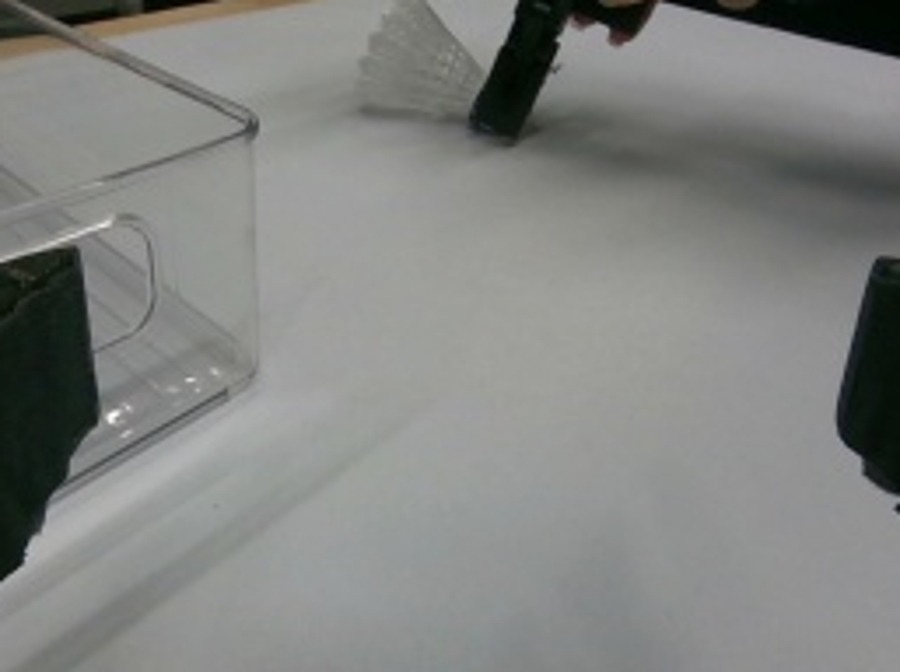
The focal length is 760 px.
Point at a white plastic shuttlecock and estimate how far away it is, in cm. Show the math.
Location: (418, 68)
Opposite edges: (370, 48), (475, 61)
Apparent span = sqrt((475 - 370)^2 + (61 - 48)^2) = 106 px
True span: about 5.2 cm
Depth = focal length * true span / apparent span = 760 * 5.2 / 106 = 37.3 cm
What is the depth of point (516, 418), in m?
0.21
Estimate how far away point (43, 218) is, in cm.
14.4
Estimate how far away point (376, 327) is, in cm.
24.5
